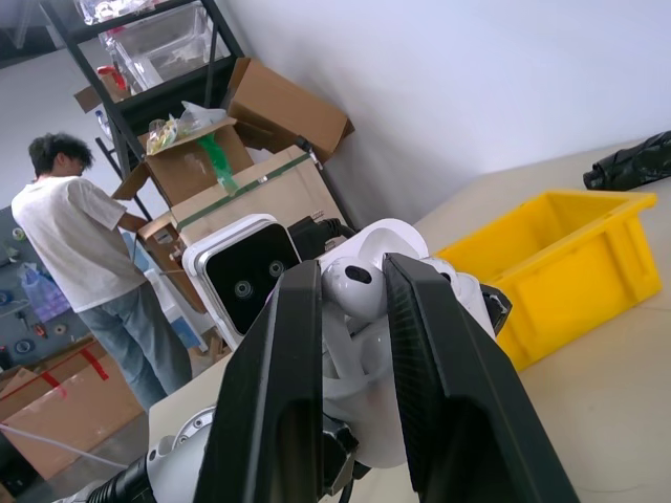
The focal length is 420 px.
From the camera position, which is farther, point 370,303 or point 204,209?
point 204,209

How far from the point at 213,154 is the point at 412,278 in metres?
1.057

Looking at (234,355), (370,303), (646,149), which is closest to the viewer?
(234,355)

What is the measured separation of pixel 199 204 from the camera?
1068 millimetres

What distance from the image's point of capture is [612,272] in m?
0.315

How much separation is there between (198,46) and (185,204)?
842 millimetres

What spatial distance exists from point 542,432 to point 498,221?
0.396m

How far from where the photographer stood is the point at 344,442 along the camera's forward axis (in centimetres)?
10.3

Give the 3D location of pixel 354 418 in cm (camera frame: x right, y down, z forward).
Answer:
(0.6, 4.0, 10.0)

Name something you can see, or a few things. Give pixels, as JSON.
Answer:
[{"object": "person", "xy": [79, 261]}]

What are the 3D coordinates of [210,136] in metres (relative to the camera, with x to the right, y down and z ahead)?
(-0.320, -0.304, 1.092)

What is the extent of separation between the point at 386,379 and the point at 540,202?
0.396 m

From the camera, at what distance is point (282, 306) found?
0.238 feet

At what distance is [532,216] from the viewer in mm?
425

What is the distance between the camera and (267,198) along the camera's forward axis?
1142 millimetres

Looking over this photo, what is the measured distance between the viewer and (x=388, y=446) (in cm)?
10.2

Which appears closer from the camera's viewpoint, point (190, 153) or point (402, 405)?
point (402, 405)

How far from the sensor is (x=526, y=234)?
42.7cm
